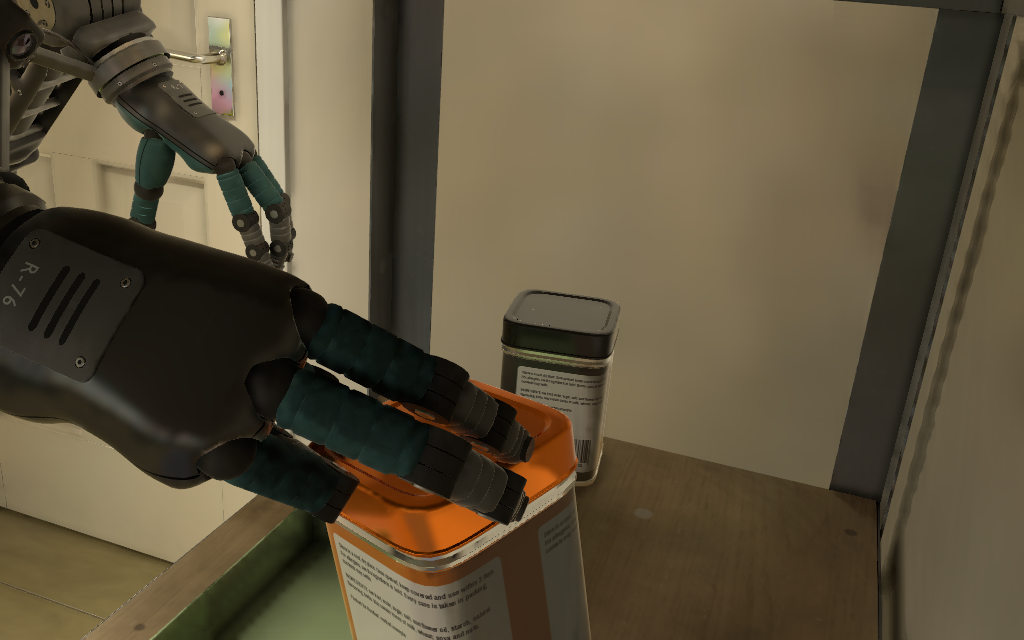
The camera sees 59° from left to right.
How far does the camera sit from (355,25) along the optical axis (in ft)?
4.362

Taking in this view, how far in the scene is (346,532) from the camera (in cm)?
31.9

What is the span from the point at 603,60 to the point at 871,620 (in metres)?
0.873

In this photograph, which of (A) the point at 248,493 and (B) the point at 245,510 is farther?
(A) the point at 248,493

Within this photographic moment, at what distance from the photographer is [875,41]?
1.099m

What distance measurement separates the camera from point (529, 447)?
296mm

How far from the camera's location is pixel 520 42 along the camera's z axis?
1252 mm

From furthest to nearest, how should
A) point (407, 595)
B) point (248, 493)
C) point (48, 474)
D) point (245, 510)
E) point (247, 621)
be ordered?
point (48, 474) → point (248, 493) → point (245, 510) → point (247, 621) → point (407, 595)

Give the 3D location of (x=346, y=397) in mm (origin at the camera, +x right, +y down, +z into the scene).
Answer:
(-44, 21, 243)

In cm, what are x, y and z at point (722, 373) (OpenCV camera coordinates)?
(30.2, 7.7, 130.3)

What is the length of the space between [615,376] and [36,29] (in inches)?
43.96

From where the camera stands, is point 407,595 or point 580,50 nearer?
point 407,595

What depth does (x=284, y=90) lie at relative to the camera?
1.393 m

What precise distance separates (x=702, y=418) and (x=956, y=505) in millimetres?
888

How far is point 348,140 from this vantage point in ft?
4.574

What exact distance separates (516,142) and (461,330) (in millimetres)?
313

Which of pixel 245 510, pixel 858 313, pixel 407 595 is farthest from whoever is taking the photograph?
pixel 858 313

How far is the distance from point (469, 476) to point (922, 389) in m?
0.500

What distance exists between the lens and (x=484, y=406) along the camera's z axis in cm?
27.5

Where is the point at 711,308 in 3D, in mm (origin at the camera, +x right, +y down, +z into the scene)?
(281, -16, 1278)

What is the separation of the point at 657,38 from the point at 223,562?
2.965 ft

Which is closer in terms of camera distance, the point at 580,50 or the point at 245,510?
the point at 245,510

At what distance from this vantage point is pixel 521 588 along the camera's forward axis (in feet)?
1.034
